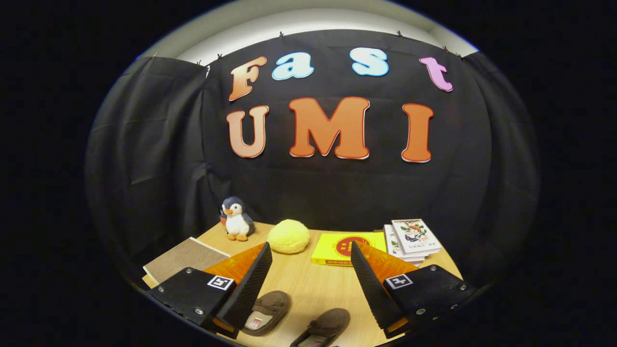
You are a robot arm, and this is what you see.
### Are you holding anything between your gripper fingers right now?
No, my gripper fingers are open with nothing held between them.

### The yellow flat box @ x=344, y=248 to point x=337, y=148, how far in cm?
~46.6 cm

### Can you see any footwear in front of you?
Yes, there is a pair of dark brown slippers or shoes near your gripper.

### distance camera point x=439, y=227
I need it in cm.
~61.8 cm

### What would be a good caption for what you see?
A robot gripper reaches over a wooden table of assorted objects in front of a black curtain with colorful letters.

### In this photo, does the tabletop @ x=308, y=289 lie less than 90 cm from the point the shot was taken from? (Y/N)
Y

